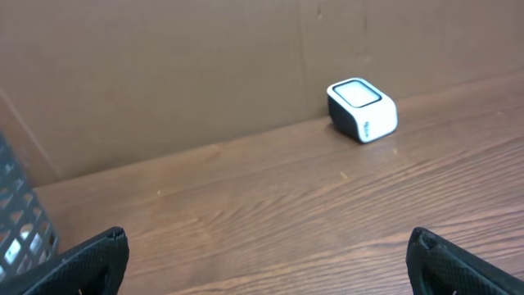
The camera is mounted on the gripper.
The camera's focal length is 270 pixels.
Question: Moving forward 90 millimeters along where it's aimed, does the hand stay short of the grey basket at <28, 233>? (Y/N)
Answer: Y

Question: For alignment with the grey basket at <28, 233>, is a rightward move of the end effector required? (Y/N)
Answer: N

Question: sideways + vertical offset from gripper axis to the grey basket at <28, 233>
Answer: 279 millimeters left and 156 millimeters down

